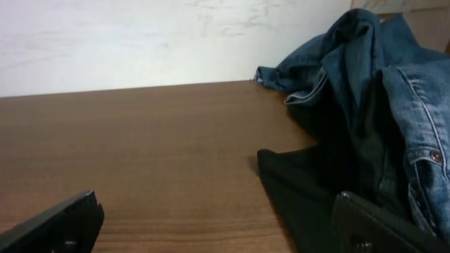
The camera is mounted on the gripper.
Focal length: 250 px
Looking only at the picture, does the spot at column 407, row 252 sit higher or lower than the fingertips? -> Lower.
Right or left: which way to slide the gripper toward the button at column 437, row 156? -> Right.
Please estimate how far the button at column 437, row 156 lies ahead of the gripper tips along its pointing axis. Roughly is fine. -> 11 centimeters.
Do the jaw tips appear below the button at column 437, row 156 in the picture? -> Yes.
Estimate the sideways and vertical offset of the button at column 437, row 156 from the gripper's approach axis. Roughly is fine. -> Right: 19 centimeters, then down: 5 centimeters.
